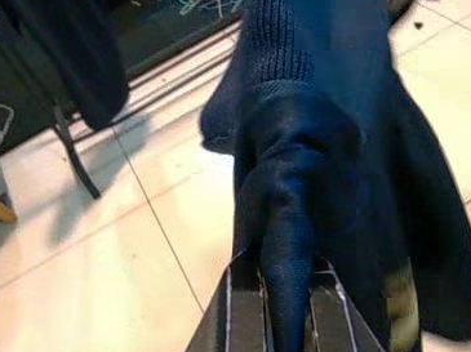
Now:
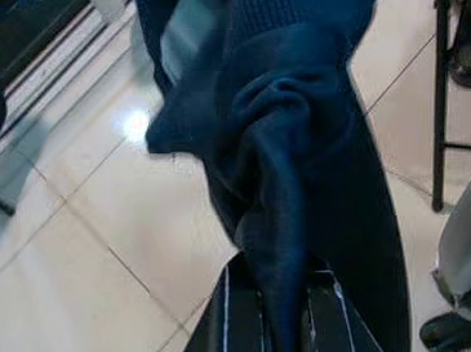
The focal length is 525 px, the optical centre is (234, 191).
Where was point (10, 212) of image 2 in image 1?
[96, 195]
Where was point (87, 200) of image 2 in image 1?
[169, 205]
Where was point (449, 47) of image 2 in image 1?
out of view
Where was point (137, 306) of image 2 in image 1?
[186, 319]
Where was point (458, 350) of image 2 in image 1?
out of view
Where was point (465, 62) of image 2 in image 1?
out of view
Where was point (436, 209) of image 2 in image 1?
out of view
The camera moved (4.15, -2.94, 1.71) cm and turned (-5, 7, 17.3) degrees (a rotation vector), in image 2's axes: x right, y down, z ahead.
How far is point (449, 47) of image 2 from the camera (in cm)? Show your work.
Same point in image 1: out of view, so can't triangulate
Depth by eye ≈ 79.4 cm
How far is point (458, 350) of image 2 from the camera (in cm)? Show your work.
Same point in image 1: out of view, so can't triangulate
Depth by eye ≈ 87.2 cm
